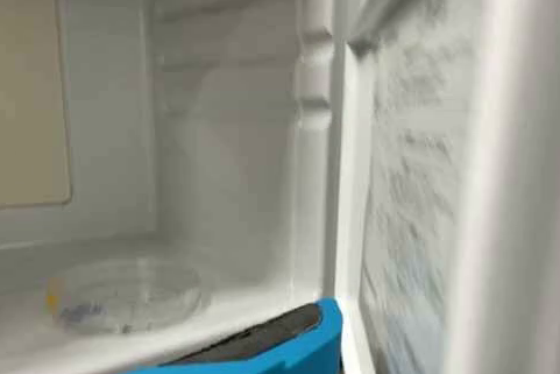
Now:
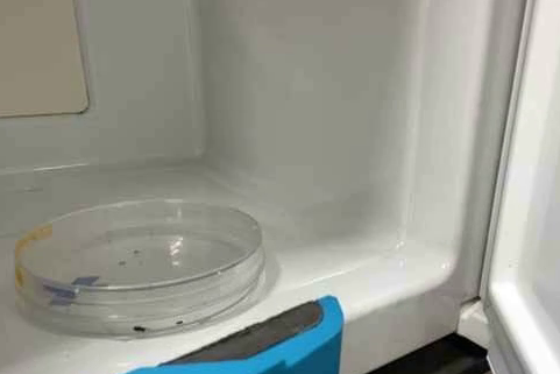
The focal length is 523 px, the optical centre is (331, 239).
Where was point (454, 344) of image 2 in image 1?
hidden
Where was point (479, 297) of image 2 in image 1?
hidden
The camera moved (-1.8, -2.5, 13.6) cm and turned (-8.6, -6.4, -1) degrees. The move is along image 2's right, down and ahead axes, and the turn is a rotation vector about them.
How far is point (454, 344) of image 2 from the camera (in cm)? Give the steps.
Same point in image 1: hidden, so can't triangulate
Estimated depth ~ 21.3 cm
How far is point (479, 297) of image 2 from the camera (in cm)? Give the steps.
Same point in image 1: hidden, so can't triangulate
Estimated depth ~ 21.5 cm
